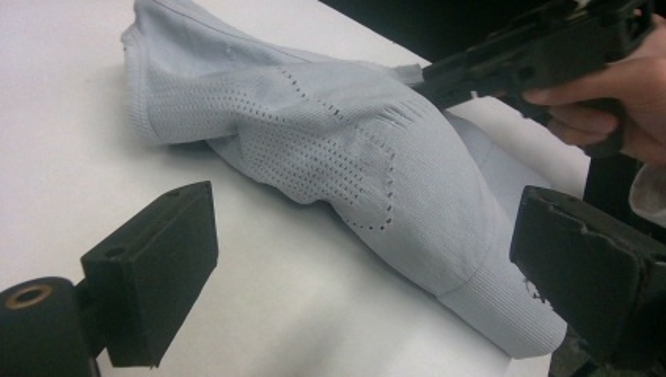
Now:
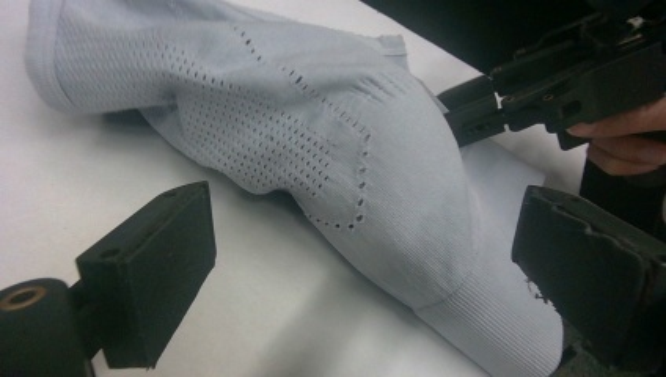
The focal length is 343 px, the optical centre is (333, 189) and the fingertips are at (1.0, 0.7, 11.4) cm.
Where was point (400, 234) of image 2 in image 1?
[422, 233]
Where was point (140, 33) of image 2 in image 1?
[211, 81]
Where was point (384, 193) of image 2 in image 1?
[407, 200]
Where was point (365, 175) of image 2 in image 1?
[391, 186]
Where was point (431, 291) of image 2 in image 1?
[449, 279]
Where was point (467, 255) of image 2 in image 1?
[480, 249]
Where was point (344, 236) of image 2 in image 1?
[376, 236]
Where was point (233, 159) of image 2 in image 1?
[284, 176]
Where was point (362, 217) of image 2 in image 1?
[390, 220]
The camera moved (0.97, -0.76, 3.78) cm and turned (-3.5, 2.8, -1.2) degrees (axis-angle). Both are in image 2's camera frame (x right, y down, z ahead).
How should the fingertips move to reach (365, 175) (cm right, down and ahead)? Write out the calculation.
Match in image 1: (391, 186)
Lens distortion: small, but there's too little parallax to triangulate reliably
Estimated depth ≈ 15.0 cm
Right of the camera = (x − centre x) × depth ÷ focal length = (365 − 333) × 15.0 ÷ 343 = 1.4 cm
Down from the camera = (y − centre y) × depth ÷ focal length = (175 − 189) × 15.0 ÷ 343 = -0.6 cm
Offset = (right, down, depth) − fingertips = (1.4, -0.6, 15.0) − (1.0, 0.7, 11.4) = (0.4, -1.3, 3.6) cm
Between the fingers? no
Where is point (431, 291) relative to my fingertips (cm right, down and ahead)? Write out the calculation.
Match in image 1: (449, 279)
Lens distortion: small
Without the rotation = (449, 279) rotated by (3.5, -2.8, 1.2) degrees = (428, 258)
Shift in y = 258 − 291 = -33 px
Pixels from centre = 258 − 189 = 69 px
Depth = (focal length × move down − pixels from centre × move ahead) ÷ shift = (343 × (-0.76) − 69 × 3.78) ÷ (-33) = (-260.68 − 260.82) ÷ (-33) = -521.5 ÷ (-33) = 15.8 cm
Right of the camera = (x − centre x) × depth ÷ focal length = (431 − 333) × 15.8 ÷ 343 = 4.5 cm
Down from the camera = (y − centre y) × depth ÷ focal length = (291 − 189) × 15.8 ÷ 343 = 4.7 cm
Offset = (right, down, depth) − fingertips = (4.5, 4.7, 15.8) − (1.0, 0.7, 11.4) = (3.5, 4.0, 4.4) cm
Between the fingers? no
